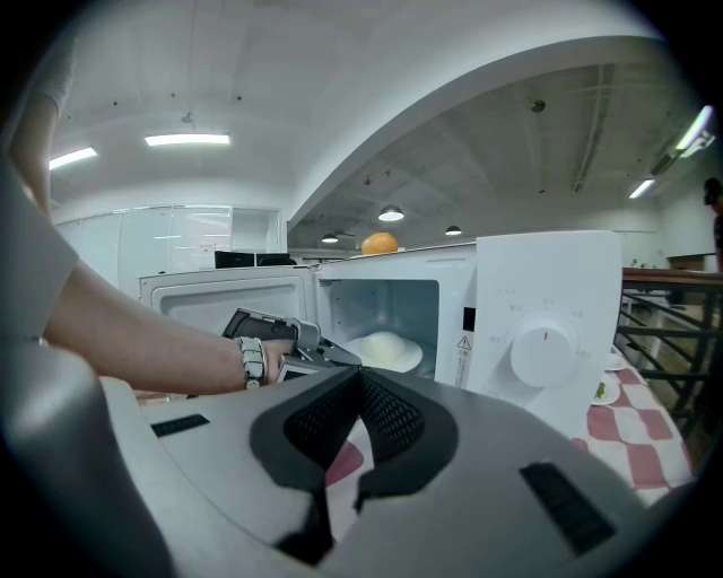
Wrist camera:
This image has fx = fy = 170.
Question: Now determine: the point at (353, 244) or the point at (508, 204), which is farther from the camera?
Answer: The point at (353, 244).

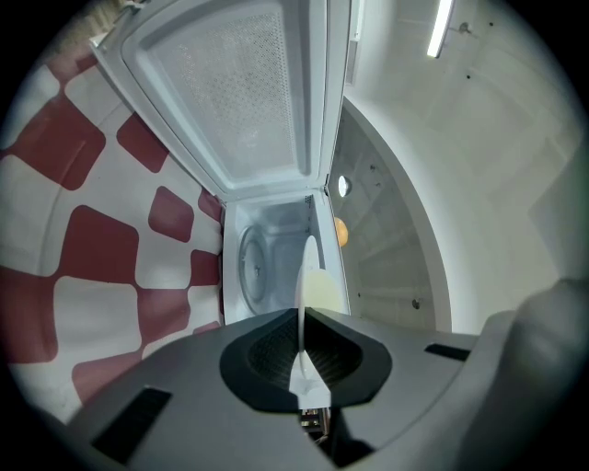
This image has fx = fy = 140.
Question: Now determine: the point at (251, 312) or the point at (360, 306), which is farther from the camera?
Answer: The point at (360, 306).

